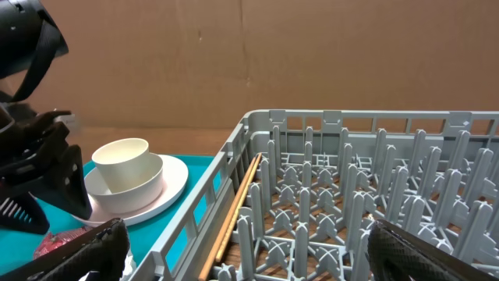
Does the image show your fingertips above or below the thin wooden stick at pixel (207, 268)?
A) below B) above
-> B
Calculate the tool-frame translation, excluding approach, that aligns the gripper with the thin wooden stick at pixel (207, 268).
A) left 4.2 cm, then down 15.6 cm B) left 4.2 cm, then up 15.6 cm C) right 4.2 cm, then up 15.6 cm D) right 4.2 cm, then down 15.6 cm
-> A
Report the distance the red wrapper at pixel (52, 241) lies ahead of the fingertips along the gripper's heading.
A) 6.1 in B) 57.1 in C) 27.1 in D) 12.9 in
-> A
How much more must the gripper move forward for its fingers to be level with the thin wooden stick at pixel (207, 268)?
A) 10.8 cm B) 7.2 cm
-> A
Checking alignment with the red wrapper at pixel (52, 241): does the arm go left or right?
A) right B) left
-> B
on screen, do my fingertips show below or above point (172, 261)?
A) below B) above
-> B
